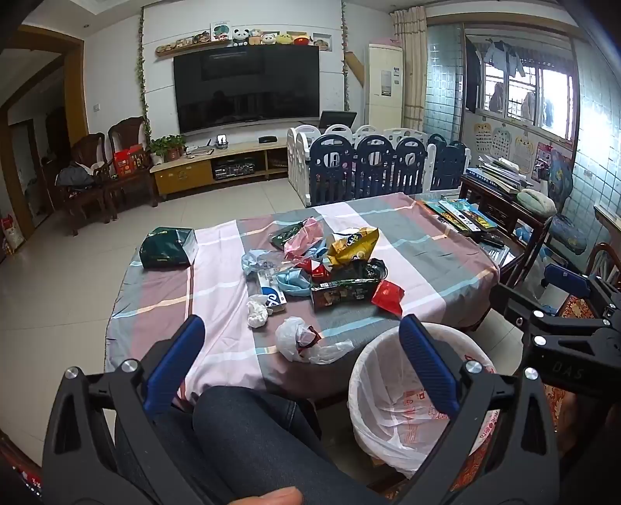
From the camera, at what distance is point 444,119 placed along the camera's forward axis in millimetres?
2264

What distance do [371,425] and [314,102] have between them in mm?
3031

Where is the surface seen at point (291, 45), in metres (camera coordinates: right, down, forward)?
(-0.105, -2.350, 2.003)

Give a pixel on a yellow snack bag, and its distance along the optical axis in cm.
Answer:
[354, 243], 49.3 cm

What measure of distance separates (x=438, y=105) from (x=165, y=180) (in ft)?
10.982

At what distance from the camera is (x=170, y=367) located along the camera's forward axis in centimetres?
7.9

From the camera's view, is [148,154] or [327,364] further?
[148,154]

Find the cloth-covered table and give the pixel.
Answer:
[426,241]

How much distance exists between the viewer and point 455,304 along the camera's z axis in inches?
18.12

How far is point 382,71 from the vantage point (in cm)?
210.9

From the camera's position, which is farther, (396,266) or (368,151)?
(368,151)

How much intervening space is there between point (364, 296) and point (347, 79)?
309.5cm

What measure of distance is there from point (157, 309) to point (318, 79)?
2939 millimetres

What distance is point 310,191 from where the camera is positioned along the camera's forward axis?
182.5 centimetres

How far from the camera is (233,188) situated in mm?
2400

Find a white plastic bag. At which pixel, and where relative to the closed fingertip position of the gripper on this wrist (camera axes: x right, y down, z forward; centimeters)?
(299,340), offset (-0.1, 10.5, 21.9)

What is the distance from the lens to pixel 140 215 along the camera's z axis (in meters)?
2.033

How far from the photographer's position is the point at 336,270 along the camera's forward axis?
0.563 m

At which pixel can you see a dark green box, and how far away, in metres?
(167, 249), 0.559 metres

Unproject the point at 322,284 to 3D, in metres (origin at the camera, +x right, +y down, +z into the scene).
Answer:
(0.045, 0.070, 0.473)

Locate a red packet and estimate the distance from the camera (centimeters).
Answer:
(387,297), 43.7 centimeters

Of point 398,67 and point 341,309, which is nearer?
point 341,309

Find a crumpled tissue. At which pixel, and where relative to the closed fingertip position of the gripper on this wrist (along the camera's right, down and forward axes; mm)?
(256, 313), offset (-81, 83, 297)
